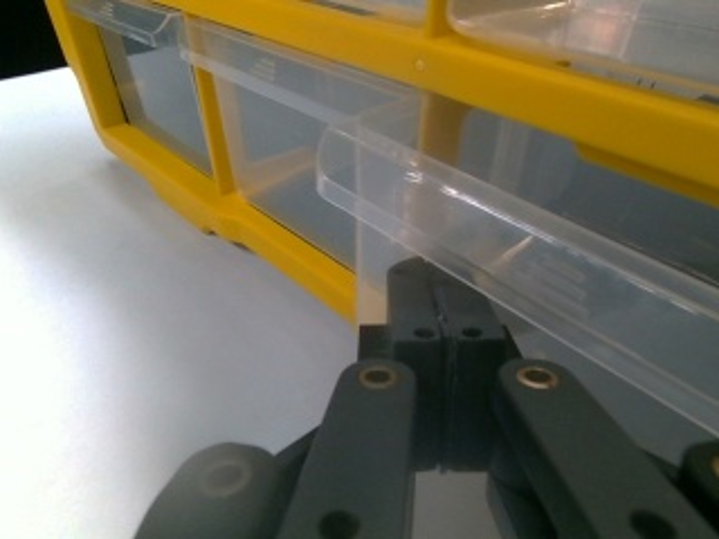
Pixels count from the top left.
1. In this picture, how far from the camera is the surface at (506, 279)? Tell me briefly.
The surface at (506, 279) sits 0.080 meters from the camera.
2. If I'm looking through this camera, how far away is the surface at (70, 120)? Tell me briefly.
The camera depth at the surface at (70, 120) is 0.374 meters.
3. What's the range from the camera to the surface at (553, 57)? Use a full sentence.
Looking through the camera, the surface at (553, 57) is about 0.097 meters away.
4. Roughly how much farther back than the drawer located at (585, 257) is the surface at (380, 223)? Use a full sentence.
Seen from the camera, the surface at (380, 223) lies further off than the drawer located at (585, 257) by about 0.028 meters.
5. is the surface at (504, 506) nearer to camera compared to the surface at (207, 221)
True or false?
true
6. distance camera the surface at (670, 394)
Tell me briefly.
The surface at (670, 394) sits 0.069 meters from the camera.
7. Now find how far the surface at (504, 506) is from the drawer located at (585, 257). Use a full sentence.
In the real scene, the drawer located at (585, 257) and the surface at (504, 506) are separated by 0.037 meters, point to point.
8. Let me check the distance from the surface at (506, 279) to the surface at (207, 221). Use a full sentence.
The straight-line distance between the surface at (506, 279) and the surface at (207, 221) is 0.194 meters.
